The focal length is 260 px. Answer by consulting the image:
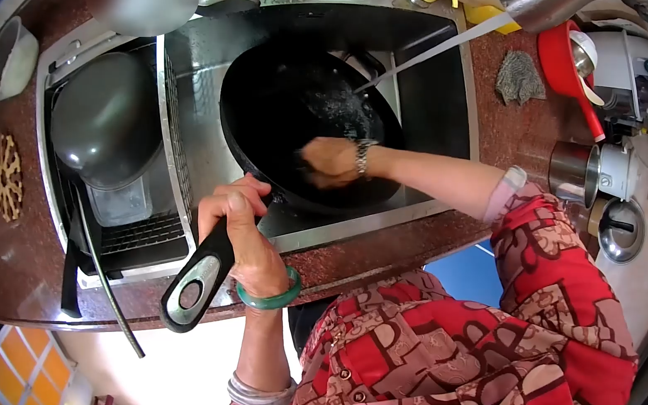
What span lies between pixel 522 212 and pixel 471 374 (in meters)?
0.165

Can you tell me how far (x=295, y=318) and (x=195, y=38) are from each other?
0.627 metres

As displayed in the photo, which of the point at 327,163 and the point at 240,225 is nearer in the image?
the point at 240,225

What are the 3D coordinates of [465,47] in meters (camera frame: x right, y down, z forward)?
(0.231, -0.260, 0.319)

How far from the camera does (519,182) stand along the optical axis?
21.3 centimetres

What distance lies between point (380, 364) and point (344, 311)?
179 mm

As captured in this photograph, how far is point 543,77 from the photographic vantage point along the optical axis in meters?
0.384

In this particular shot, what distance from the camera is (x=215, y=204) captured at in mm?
189

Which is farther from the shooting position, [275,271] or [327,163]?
[327,163]

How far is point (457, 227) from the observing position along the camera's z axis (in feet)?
1.375

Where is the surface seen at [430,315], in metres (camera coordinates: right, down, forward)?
(0.098, 0.104, 0.206)

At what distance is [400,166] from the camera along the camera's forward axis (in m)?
0.287

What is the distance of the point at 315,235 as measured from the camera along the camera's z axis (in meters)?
0.347

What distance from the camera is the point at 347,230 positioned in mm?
358

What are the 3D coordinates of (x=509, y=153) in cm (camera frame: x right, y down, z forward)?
(36.9, -10.0, 40.7)

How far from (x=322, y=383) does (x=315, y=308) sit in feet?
1.065

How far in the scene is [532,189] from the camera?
0.203 metres

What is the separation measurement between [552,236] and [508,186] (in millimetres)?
78

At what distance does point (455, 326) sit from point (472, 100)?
0.358 metres

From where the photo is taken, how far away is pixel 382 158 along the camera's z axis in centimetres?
29.1
